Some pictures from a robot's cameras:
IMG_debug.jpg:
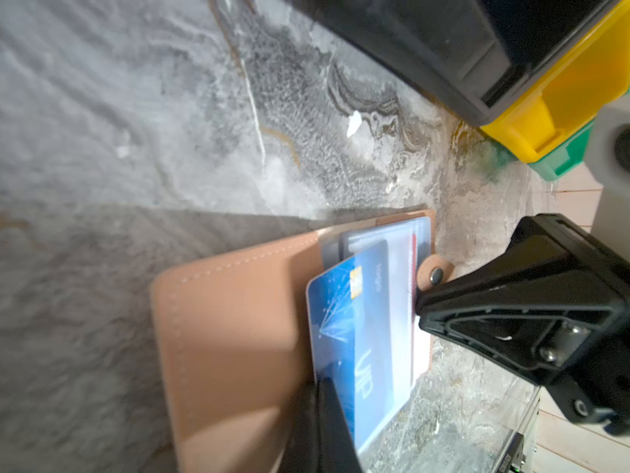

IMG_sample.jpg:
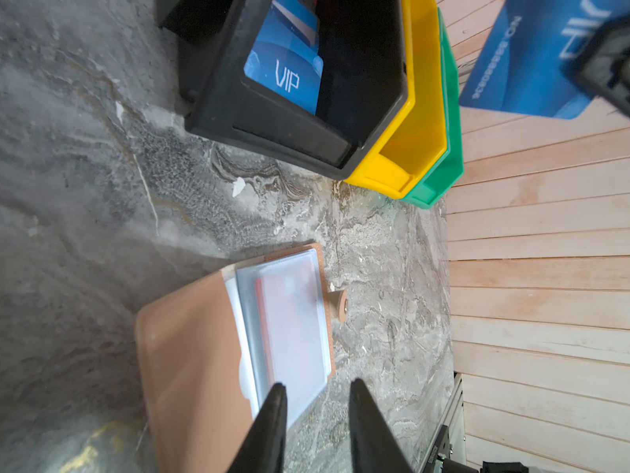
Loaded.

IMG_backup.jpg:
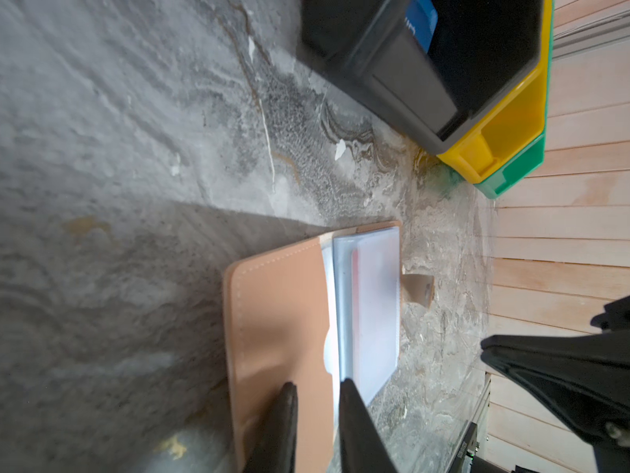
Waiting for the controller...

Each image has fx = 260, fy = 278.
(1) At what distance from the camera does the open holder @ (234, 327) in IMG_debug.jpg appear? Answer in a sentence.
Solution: The camera's distance to the open holder @ (234, 327) in IMG_debug.jpg comes out to 0.072 m.
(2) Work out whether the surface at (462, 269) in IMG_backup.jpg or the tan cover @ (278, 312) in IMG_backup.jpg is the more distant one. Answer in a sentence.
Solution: Of the surface at (462, 269) in IMG_backup.jpg and the tan cover @ (278, 312) in IMG_backup.jpg, the one farther from the camera is the surface at (462, 269) in IMG_backup.jpg.
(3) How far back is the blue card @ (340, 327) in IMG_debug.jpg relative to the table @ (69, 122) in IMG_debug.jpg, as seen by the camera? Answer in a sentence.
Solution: Subtracting the depth of the table @ (69, 122) in IMG_debug.jpg from that of the blue card @ (340, 327) in IMG_debug.jpg gives 0.037 m.
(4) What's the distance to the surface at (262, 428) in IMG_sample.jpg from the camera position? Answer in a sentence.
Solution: Along the camera's viewing axis, the surface at (262, 428) in IMG_sample.jpg is 0.070 m out.
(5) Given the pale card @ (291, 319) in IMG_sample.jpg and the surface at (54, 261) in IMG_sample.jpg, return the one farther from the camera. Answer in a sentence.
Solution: In terms of distance to the camera, between the pale card @ (291, 319) in IMG_sample.jpg and the surface at (54, 261) in IMG_sample.jpg the larger belongs to the pale card @ (291, 319) in IMG_sample.jpg.
